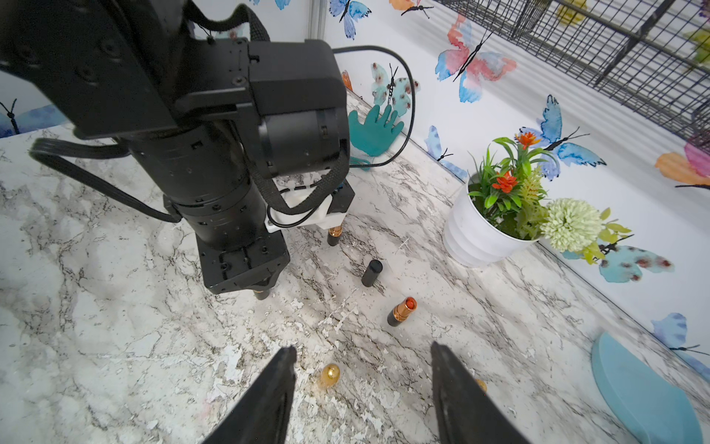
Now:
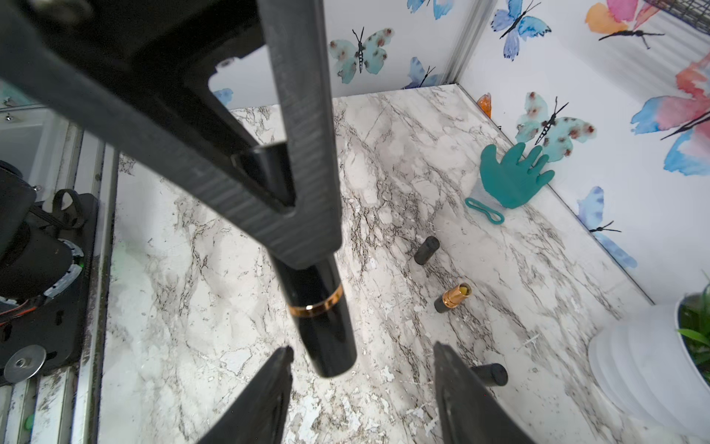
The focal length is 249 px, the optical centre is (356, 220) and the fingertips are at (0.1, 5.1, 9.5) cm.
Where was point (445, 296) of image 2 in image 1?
[332, 230]
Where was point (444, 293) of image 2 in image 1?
[331, 229]
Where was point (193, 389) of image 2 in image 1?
[100, 387]
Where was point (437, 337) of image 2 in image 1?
[333, 264]
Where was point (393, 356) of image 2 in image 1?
[299, 289]
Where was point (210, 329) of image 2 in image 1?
[107, 330]
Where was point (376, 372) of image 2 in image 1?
[287, 306]
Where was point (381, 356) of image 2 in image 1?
[289, 293]
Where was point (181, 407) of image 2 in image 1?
[90, 407]
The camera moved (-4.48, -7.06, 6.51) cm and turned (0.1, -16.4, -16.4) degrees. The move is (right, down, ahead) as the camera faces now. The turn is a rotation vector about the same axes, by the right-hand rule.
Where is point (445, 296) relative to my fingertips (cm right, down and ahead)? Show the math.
Same point in image 1: (332, 230)
Lens distortion: small
Without the rotation = (332, 230) rotated by (-0.1, 16.4, 16.4) degrees = (401, 234)
Parallax in y = 234 - 296 = -62 px
Pixels from centre = 234 - 220 = 14 px
Depth = (focal length × move down - pixels from centre × move ahead) / parallax = (249 × (-7.06) - 14 × 6.51) / (-62) = (-1757.94 - 91.14) / (-62) = -1849.08 / (-62) = 29.8 cm
Right of the camera ≈ 10.6 cm
Down from the camera ≈ 8.5 cm
From the fingertips = (right, down, depth) - fingertips = (10.6, 8.5, 29.8) - (0.1, 5.1, 9.5) = (10.5, 3.4, 20.3) cm
Between the fingers? no
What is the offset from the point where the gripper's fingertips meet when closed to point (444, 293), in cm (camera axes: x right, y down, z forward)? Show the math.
Same point in image 1: (331, 229)
Lens distortion: small
Without the rotation = (331, 229) rotated by (-0.1, 16.4, 16.4) degrees = (400, 232)
Parallax in y = 232 - 293 = -61 px
Pixels from centre = 232 - 220 = 12 px
Depth = (focal length × move down - pixels from centre × move ahead) / parallax = (249 × (-7.06) - 12 × 6.51) / (-61) = (-1757.94 - 78.12) / (-61) = -1836.06 / (-61) = 30.1 cm
Right of the camera ≈ 10.7 cm
Down from the camera ≈ 8.2 cm
From the fingertips = (right, down, depth) - fingertips = (10.7, 8.2, 30.1) - (0.1, 5.1, 9.5) = (10.6, 3.1, 20.6) cm
Between the fingers? no
